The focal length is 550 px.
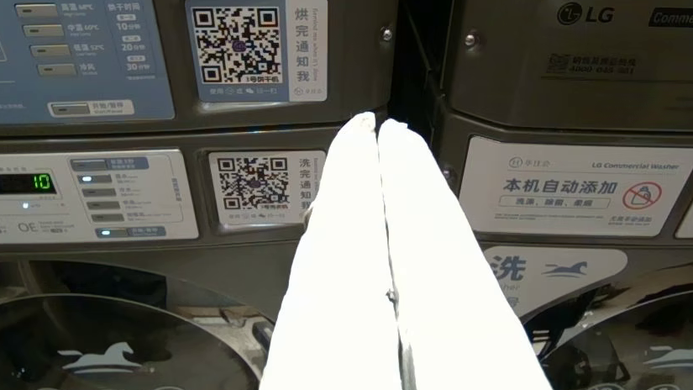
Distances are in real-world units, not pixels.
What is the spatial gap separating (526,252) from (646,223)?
112 millimetres

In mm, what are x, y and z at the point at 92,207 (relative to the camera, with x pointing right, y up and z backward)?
(-226, -11, -486)

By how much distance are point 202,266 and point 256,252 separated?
5.8cm

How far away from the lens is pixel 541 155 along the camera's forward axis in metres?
0.478

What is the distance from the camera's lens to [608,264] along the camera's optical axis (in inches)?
22.43

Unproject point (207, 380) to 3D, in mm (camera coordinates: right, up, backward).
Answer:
(-178, -238, -715)

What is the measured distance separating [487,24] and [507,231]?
0.693ft

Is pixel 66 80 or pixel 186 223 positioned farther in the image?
pixel 186 223

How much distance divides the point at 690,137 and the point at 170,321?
549 millimetres

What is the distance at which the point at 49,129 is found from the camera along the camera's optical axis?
1.407ft

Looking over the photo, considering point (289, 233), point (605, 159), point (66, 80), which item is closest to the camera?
point (66, 80)

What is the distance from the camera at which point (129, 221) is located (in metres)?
0.500

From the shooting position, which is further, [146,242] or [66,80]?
[146,242]

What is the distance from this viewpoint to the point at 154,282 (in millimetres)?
586

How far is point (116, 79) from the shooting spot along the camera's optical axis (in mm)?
402

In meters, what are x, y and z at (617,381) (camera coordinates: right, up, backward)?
(0.360, -0.247, -0.753)

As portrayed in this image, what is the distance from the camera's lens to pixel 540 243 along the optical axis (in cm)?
54.9

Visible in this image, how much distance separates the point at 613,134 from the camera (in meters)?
0.463

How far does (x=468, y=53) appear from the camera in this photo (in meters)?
0.436

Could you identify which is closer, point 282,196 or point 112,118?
point 112,118

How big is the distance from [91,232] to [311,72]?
0.260m

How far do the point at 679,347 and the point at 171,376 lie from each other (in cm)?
64.1

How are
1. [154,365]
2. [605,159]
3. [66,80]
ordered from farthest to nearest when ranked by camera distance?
[154,365]
[605,159]
[66,80]
